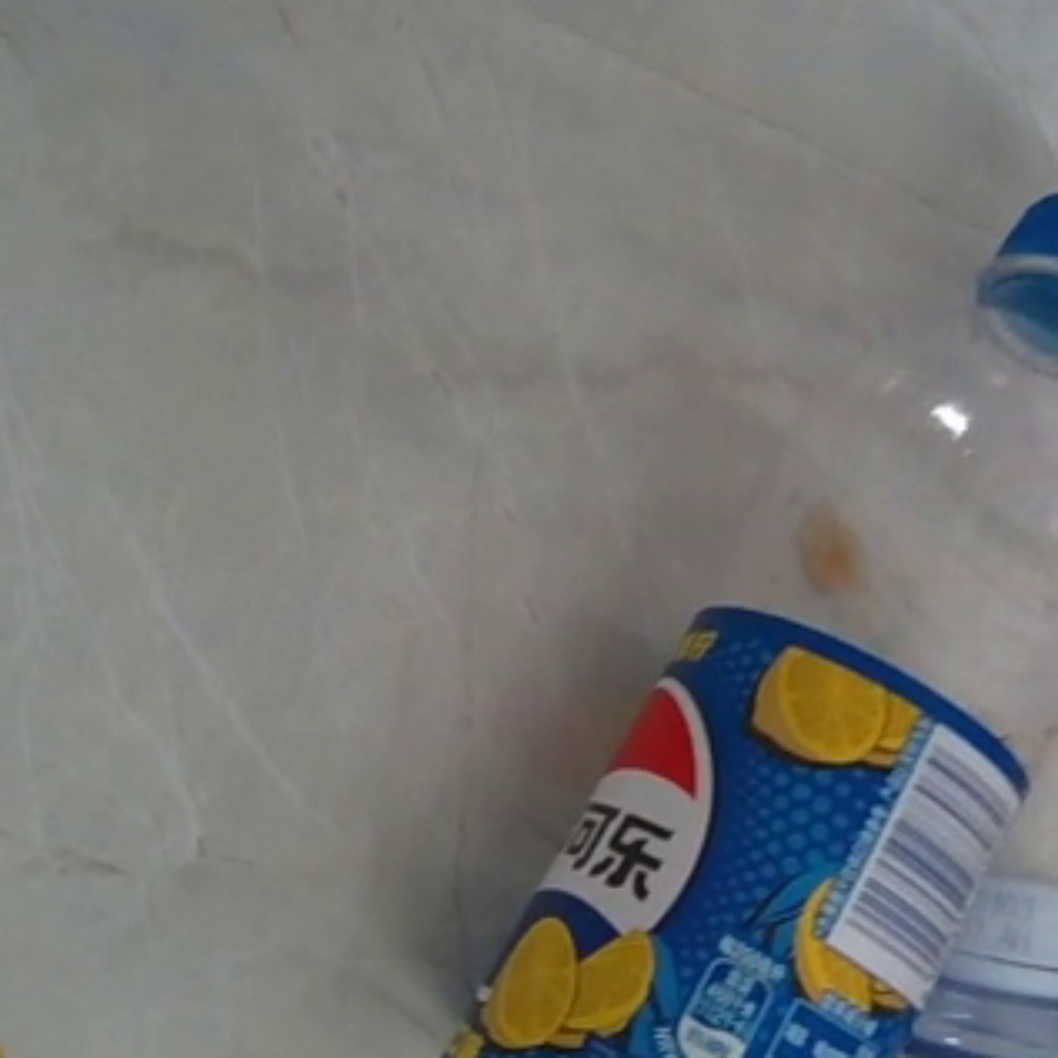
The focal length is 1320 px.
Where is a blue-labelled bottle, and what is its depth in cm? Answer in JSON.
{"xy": [822, 899], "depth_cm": 16.8}
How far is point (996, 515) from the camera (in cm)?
25.5
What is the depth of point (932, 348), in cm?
25.0
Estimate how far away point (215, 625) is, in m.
0.192
